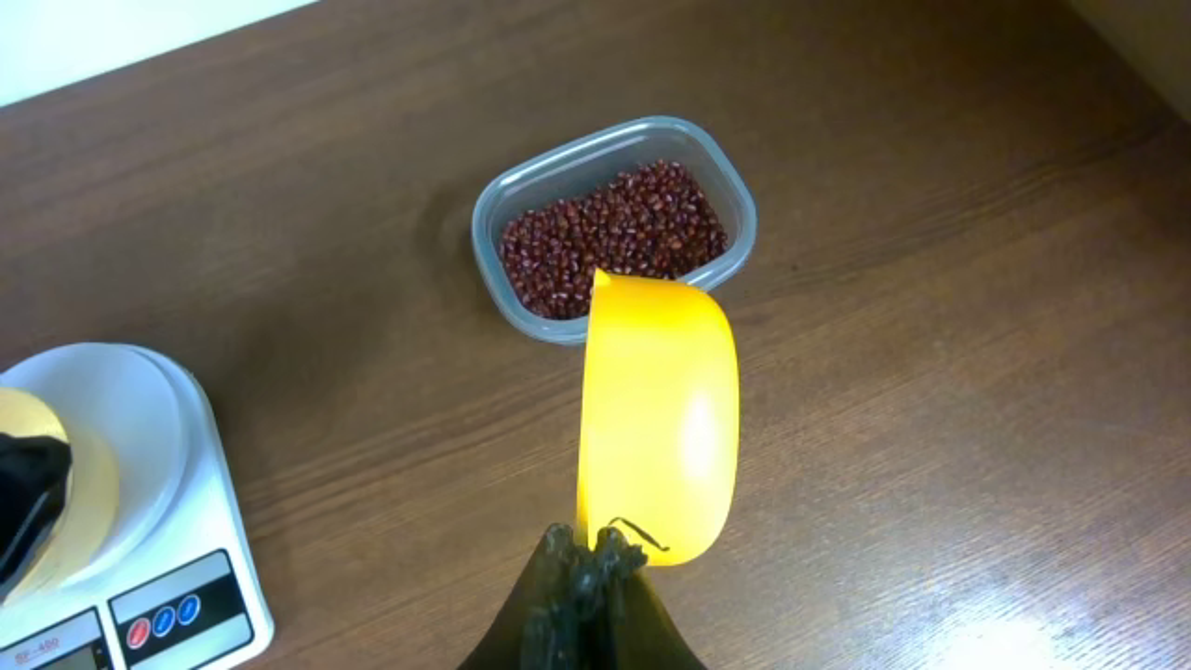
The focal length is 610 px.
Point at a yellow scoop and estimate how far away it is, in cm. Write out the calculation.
Position in the image: (659, 430)
Edges: (583, 416), (737, 424)
Apparent span = √((737 - 583)² + (424 - 416)²) = 154 px
Physical span ≈ 2.6 cm
Distance from the camera = focal length × physical span / apparent span = 610 × 2.6 / 154 = 10.3 cm
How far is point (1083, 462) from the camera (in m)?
0.371
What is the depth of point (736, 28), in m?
0.504
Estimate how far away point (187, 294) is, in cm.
42.5
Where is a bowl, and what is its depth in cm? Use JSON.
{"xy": [577, 168], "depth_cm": 38.2}
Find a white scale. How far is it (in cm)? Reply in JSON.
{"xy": [162, 607], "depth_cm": 33.5}
